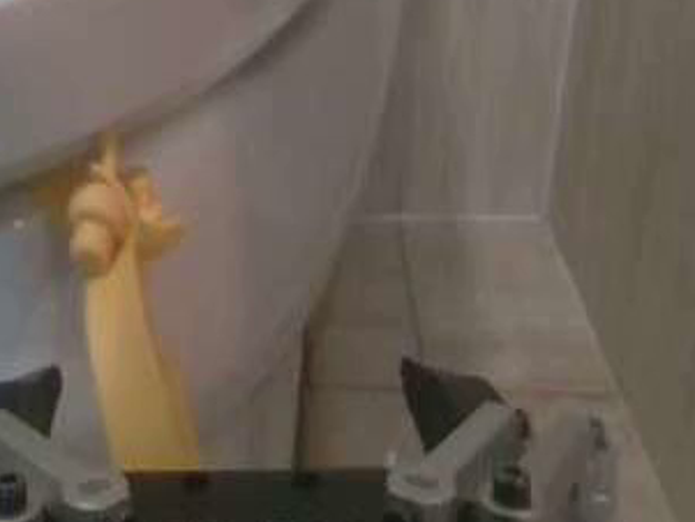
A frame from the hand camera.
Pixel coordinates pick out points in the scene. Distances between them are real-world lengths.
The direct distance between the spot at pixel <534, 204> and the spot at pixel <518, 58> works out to 14.1 cm.
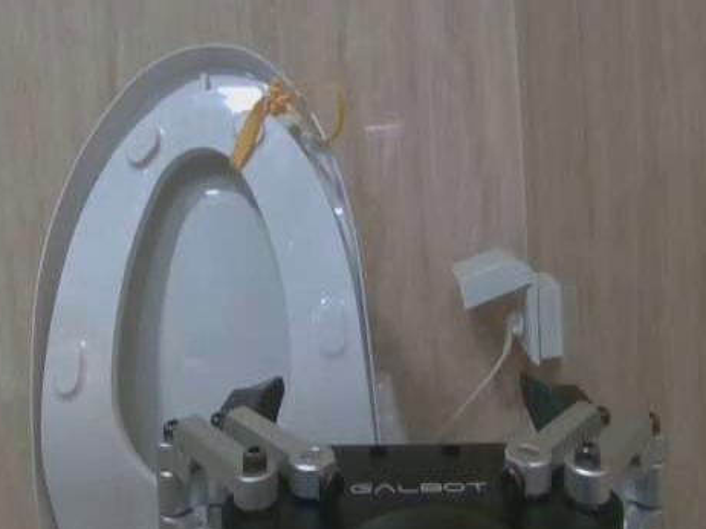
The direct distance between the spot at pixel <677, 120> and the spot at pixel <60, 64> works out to 94.4 cm.
